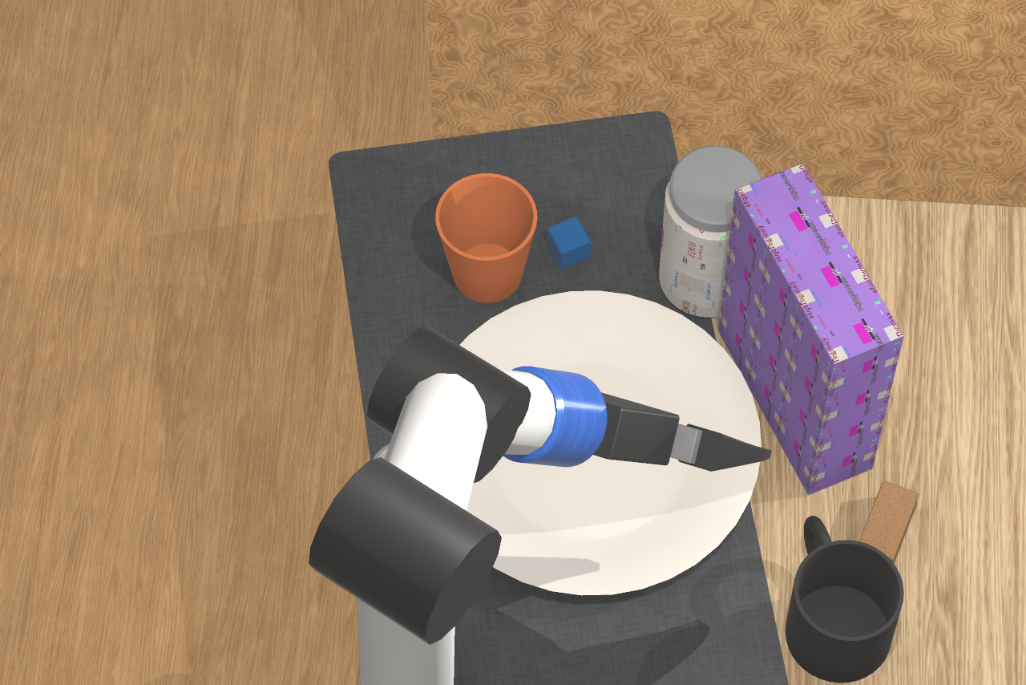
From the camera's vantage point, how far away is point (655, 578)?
7.190 ft

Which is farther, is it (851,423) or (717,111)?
(717,111)

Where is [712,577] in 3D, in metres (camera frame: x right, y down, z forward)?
(0.152, 0.178, 2.217)

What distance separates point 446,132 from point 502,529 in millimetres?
675

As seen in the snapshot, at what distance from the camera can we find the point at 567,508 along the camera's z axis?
2.240 metres

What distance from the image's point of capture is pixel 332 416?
323.3 cm

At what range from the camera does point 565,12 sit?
2.613 meters

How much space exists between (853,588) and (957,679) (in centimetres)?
10.4

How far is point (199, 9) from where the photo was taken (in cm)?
349.7

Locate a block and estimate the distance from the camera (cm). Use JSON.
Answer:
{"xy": [568, 242], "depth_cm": 232.8}

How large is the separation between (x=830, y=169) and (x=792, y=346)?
69.8 cm

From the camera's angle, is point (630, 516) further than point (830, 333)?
Yes

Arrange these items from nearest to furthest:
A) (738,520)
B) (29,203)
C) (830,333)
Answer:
(830,333) < (738,520) < (29,203)

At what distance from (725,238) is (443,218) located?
228mm

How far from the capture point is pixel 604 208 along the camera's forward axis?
2374mm

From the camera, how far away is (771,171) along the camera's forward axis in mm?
2822

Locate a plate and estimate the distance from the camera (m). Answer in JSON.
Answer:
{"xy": [599, 499], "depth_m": 2.244}

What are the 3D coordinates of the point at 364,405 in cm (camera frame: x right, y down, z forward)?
(-11.7, 4.9, 228.9)

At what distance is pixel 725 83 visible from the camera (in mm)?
2694
